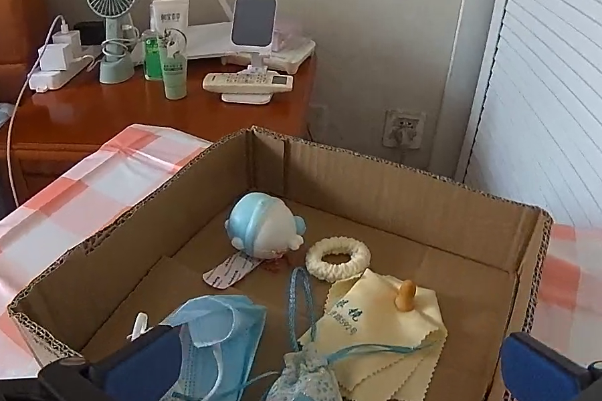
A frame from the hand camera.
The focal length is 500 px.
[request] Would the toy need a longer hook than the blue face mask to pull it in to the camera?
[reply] Yes
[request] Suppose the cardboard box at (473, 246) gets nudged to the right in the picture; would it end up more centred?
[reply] No
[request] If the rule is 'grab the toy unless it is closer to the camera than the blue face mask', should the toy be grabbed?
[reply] Yes
